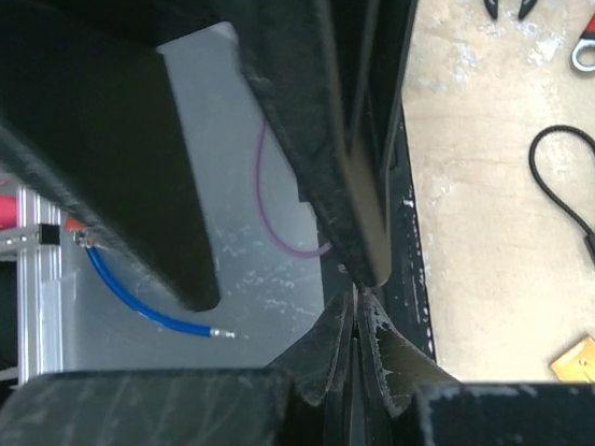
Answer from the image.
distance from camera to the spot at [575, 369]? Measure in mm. 374 mm.
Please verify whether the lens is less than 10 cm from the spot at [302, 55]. yes
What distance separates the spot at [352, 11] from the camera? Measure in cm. About 9.4 cm.
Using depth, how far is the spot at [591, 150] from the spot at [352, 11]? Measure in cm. Around 39.6 cm, point to point.
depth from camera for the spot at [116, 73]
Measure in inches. 5.0 in, roughly.
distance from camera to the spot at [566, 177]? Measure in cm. The spot at [566, 177] sits about 40.3 cm away.
